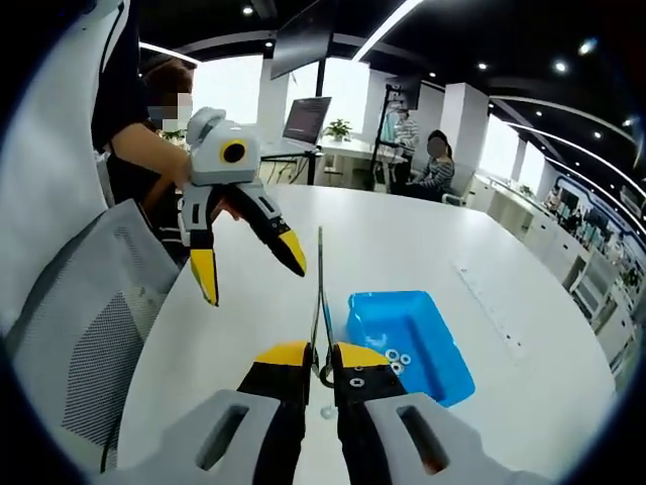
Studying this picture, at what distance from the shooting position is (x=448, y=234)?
580 mm

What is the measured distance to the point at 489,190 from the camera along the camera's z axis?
7.426 feet

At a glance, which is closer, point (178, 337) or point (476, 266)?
point (178, 337)

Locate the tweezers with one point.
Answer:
(320, 288)

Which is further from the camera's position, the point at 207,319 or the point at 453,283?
the point at 453,283

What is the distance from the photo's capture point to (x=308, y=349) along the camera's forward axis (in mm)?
104

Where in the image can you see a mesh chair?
(82, 323)

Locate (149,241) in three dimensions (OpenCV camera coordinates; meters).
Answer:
(-0.288, -0.008, 0.266)

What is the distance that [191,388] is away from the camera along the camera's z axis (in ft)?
0.546

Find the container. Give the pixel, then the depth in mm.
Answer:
[436, 373], 213 mm

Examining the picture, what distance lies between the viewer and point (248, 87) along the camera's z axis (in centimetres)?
333.0

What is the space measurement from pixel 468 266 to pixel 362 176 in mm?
2526

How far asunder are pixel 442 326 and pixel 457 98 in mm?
4571

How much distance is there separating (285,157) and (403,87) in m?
1.508

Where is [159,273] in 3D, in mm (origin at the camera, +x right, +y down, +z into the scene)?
(-281, 46, 284)

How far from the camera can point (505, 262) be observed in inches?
19.28

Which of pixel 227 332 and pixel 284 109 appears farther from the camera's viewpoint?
pixel 284 109

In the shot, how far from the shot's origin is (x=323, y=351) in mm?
245

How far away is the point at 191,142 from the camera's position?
0.169 metres

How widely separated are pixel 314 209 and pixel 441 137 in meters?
1.891
